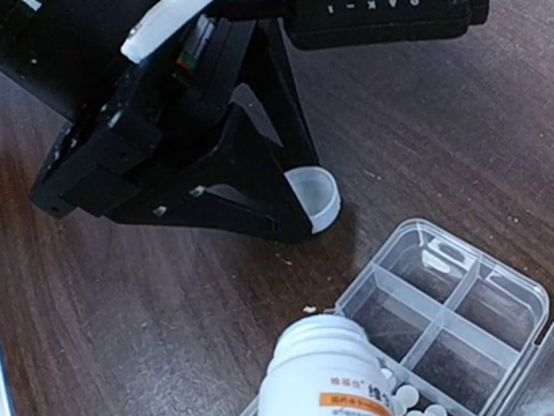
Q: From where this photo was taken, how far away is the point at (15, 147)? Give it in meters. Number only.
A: 0.325
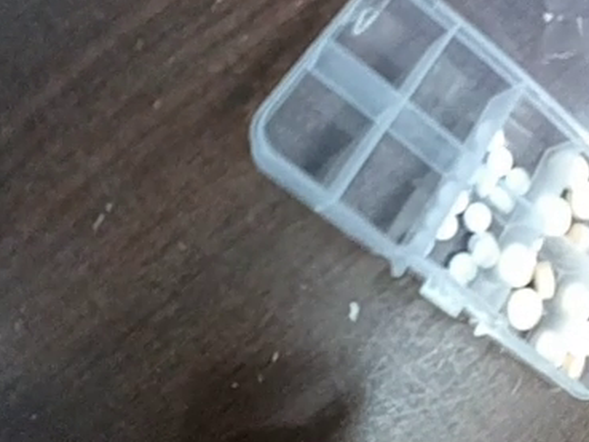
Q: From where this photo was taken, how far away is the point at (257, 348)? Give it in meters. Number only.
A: 0.134
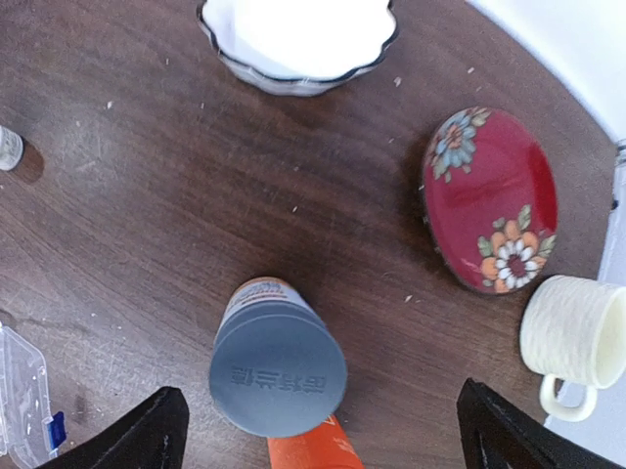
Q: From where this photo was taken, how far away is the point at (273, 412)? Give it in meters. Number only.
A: 0.110
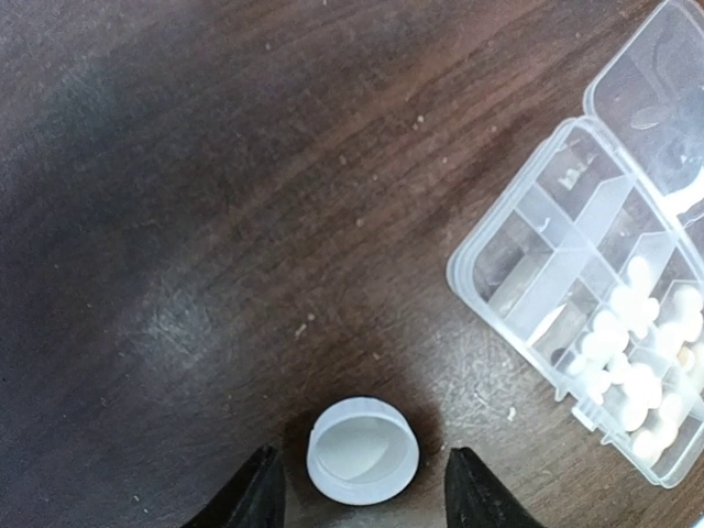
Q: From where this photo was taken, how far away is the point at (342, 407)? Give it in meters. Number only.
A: 0.097
